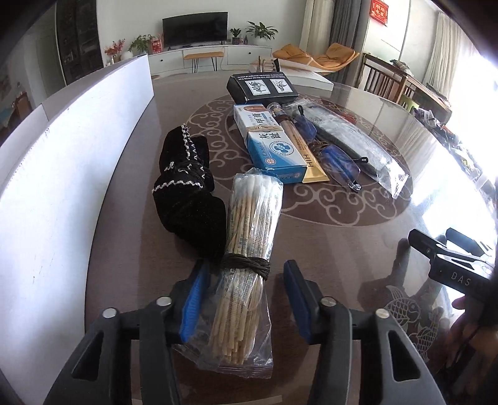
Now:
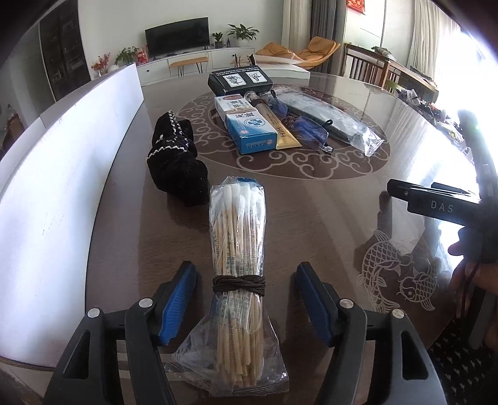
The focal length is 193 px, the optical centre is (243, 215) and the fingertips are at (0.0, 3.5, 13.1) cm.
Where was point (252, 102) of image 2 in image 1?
[277, 118]
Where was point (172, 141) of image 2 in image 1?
[186, 172]
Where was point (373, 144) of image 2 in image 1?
[399, 181]
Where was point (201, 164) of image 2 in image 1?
[220, 205]
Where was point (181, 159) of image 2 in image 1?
[197, 202]
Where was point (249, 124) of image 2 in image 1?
[275, 149]
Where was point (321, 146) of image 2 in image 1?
[350, 184]
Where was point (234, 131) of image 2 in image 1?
[258, 157]
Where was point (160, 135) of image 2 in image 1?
[170, 161]
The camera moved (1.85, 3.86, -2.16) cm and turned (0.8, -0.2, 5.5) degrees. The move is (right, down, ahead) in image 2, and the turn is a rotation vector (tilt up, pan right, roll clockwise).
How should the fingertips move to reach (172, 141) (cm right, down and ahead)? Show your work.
Match in image 1: (186, 172)
Lens distortion: too large to triangulate
Estimated depth ≈ 14.8 cm
Right of the camera ≈ -6.0 cm
Down from the camera ≈ -6.3 cm
From the fingertips = (right, down, depth) − fingertips = (-6.0, -6.3, 14.8) − (0.0, 3.5, 13.1) = (-6.0, -9.8, 1.7) cm
If I closed now, would that point be between the fingertips? no
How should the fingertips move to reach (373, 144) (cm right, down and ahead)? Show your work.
Match in image 1: (399, 181)
Lens distortion: too large to triangulate
Estimated depth ≈ 21.3 cm
Right of the camera ≈ 18.4 cm
Down from the camera ≈ -10.1 cm
From the fingertips = (right, down, depth) − fingertips = (18.4, -10.1, 21.3) − (0.0, 3.5, 13.1) = (18.4, -13.6, 8.2) cm
If I closed now, would that point be between the fingertips? no
